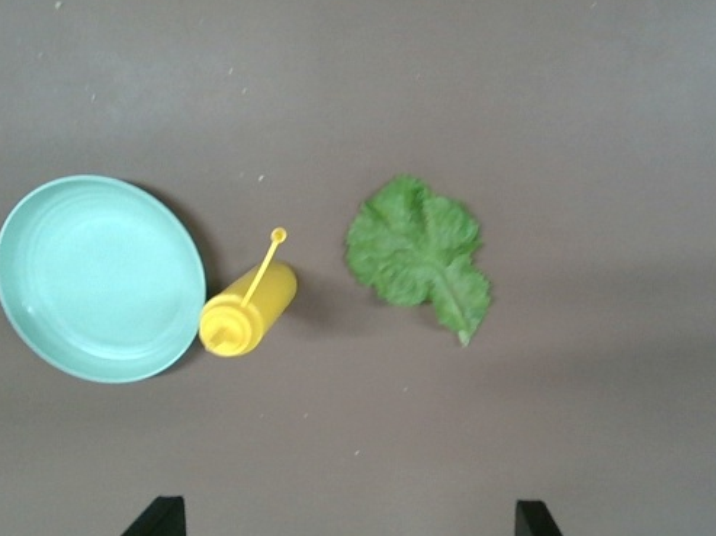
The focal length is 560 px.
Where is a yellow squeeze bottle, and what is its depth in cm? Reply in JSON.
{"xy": [238, 314], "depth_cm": 39.5}
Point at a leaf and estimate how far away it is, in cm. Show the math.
Location: (413, 237)
Edges: (359, 215), (488, 289)
Span in the image = sqrt((488 - 359)^2 + (289 - 215)^2) = 149 px
True span ≈ 13.9 cm
Distance from the camera = focal length * true span / span in the image = 560 * 13.9 / 149 = 52.2 cm
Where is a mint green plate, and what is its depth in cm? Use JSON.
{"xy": [100, 276], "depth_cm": 54.2}
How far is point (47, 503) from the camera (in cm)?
61.9
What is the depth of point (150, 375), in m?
0.546
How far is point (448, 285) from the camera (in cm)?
52.8
